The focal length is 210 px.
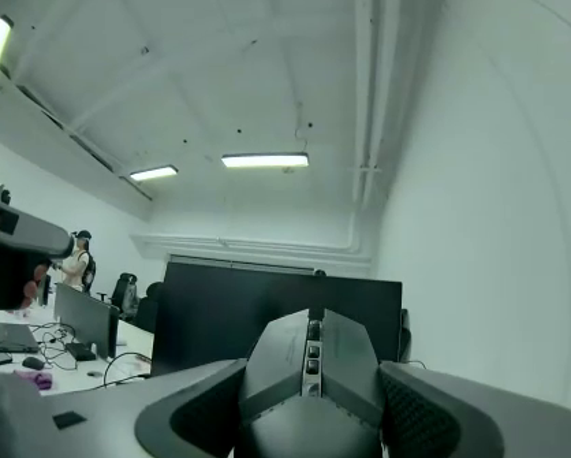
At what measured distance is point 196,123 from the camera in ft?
10.035

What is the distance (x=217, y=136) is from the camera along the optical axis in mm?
3268

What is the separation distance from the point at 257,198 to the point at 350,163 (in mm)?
1915

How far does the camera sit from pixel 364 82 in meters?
1.447

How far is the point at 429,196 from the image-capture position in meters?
1.171

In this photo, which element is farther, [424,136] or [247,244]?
[247,244]

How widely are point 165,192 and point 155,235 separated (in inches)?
55.97

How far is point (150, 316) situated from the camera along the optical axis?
147.2 cm

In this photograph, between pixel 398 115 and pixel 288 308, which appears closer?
pixel 288 308

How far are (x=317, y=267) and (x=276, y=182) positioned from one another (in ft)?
5.894

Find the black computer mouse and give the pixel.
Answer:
[309, 440]

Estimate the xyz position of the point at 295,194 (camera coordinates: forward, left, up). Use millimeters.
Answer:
(3932, -187, 648)

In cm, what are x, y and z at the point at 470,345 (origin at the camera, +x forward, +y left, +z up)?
(50.4, -68.7, -41.2)

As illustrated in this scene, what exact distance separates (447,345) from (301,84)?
2.741 m

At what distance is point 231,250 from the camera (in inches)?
156.68

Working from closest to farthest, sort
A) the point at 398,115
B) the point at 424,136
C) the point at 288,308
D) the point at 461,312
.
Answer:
the point at 288,308 → the point at 461,312 → the point at 424,136 → the point at 398,115

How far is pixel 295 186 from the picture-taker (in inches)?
156.55

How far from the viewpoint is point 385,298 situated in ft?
1.229
